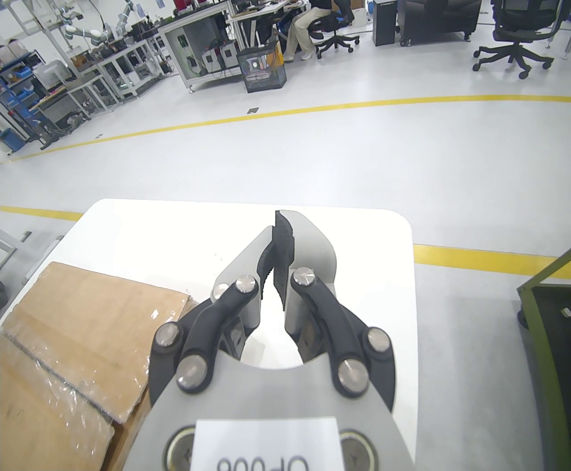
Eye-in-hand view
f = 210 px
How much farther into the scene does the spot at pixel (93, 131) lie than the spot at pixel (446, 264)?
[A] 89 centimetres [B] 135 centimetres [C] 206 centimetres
C
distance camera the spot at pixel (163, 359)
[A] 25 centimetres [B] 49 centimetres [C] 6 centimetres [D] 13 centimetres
C
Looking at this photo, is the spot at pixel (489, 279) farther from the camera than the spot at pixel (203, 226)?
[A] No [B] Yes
B
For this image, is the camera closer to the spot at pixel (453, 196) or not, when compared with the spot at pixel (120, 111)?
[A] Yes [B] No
A
